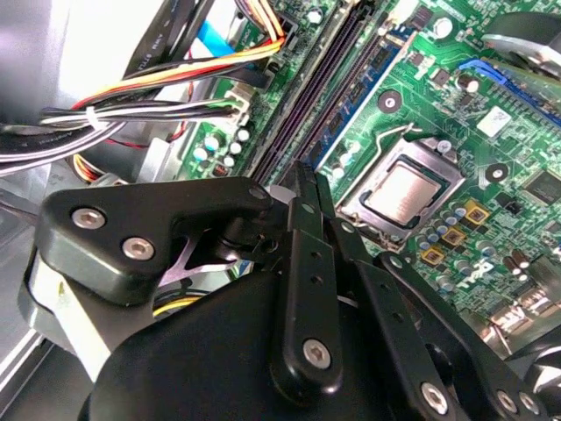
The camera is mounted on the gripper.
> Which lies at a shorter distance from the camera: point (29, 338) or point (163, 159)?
point (29, 338)
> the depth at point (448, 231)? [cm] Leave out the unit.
20.7
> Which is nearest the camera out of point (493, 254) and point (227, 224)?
point (227, 224)
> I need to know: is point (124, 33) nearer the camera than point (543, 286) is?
yes
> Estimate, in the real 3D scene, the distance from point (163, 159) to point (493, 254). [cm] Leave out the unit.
21.4
